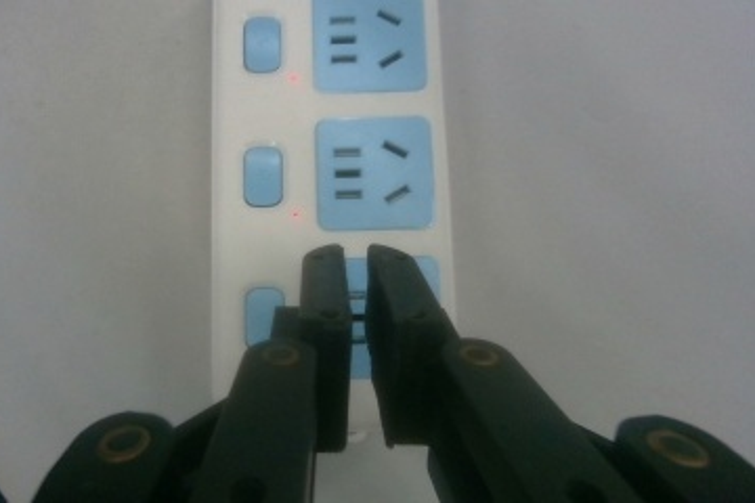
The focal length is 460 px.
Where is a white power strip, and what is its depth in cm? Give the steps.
Position in the image: (328, 156)
Endpoints: (212, 199), (447, 199)
Size in the image = 447 - 212 = 235 px
Actual size: about 6.9 cm
Depth = focal length * actual size / size in the image = 460 * 6.9 / 235 = 13.5 cm
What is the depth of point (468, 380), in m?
0.063
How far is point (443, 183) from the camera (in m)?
0.133
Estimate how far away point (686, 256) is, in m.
0.160
